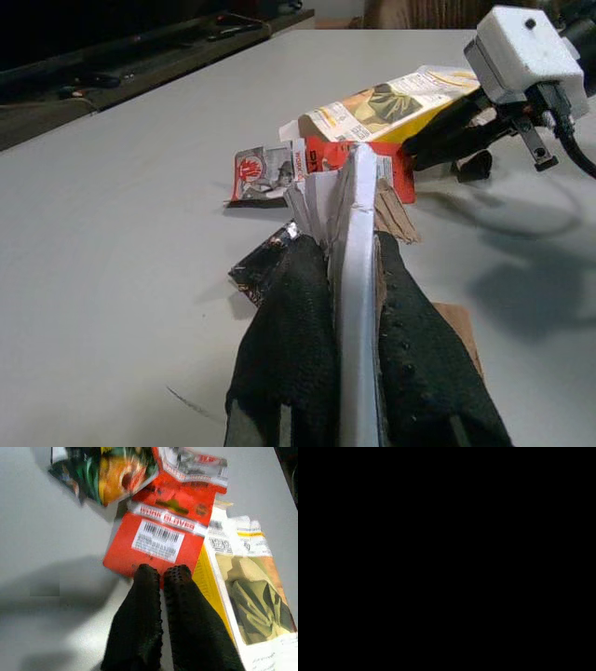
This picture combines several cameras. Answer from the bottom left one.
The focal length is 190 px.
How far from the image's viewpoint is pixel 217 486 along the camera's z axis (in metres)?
0.145

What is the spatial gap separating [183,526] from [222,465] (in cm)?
8.9

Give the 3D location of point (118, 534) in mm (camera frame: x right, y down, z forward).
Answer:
(-18, -13, 114)

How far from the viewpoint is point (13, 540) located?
0.298 ft

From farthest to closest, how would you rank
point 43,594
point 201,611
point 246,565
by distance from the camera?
point 246,565 > point 43,594 > point 201,611

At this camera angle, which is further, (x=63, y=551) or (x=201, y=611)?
(x=63, y=551)

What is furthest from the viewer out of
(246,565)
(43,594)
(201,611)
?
(246,565)

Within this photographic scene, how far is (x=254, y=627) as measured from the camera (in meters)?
0.108

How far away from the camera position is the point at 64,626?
0.095 meters

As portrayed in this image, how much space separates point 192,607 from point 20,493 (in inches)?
3.94

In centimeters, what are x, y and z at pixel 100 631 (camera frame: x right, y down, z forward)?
(-2.7, 4.1, 10.4)

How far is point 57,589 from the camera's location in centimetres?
9.7

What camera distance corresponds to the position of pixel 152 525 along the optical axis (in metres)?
0.118

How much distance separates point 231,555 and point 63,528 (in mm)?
109

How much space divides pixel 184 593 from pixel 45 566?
71 mm

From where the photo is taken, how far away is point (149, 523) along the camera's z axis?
118 mm

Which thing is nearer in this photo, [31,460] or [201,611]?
[201,611]

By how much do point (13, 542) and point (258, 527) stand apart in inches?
6.63

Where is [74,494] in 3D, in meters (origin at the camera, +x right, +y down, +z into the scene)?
(-0.044, -0.036, 0.112)

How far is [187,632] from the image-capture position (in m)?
0.062

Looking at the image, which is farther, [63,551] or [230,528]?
[230,528]

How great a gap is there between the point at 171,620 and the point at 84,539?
0.069 meters

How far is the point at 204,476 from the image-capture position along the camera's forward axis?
15.3 centimetres
